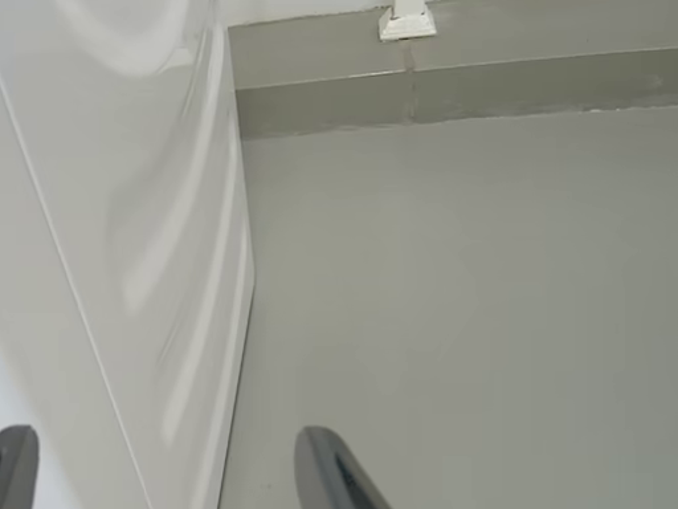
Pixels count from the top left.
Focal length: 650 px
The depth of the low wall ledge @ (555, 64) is 39 in.
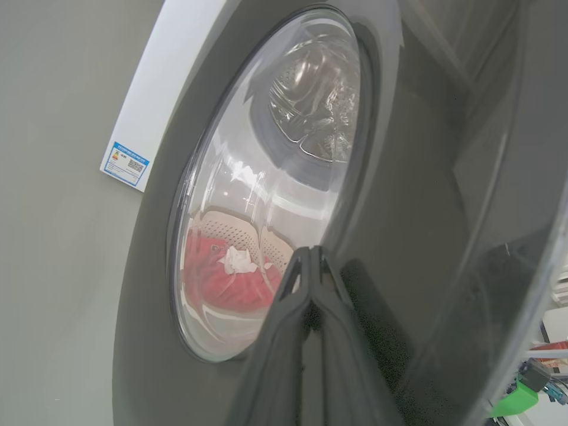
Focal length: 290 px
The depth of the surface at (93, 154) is 28 in.
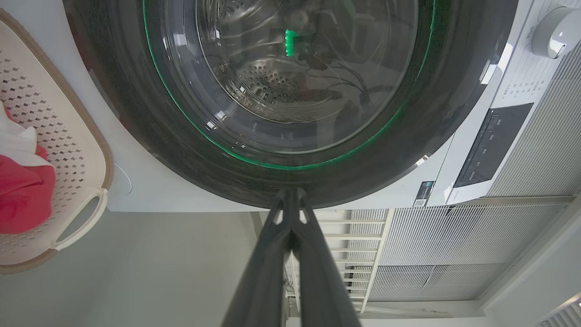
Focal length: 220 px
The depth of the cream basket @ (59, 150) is 14 in.
